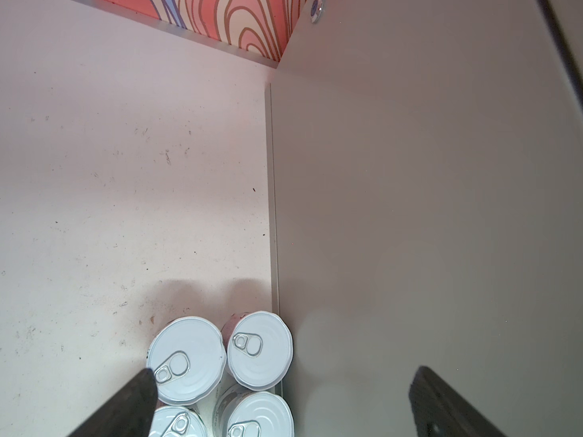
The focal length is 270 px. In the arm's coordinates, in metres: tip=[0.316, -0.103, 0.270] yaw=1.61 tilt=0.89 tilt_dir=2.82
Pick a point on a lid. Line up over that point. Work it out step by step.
Lid: pixel (186, 354)
Where the gripper would land: (199, 356)
Error right in the picture ≈ -0.013 m
Error up in the picture ≈ 0.003 m
Picture right, in the arm's axes = (cos(yaw), sin(yaw)) = (cos(1.61), sin(1.61)) = (-0.039, 0.999)
Picture up, in the arm's axes = (-sin(yaw), cos(yaw)) = (-0.999, -0.039)
Move = error right * picture right + error up * picture up = -0.013 * (-0.039, 0.999) + 0.003 * (-0.999, -0.039) = (-0.002, -0.013) m
Goal = tip + move = (0.316, -0.103) + (-0.002, -0.013) = (0.314, -0.116) m
Length of the move = sqrt((-0.002)^2 + (-0.013)^2) = 0.013 m
Already lined up (within 0.02 m)? 0.013 < 0.02, so yes
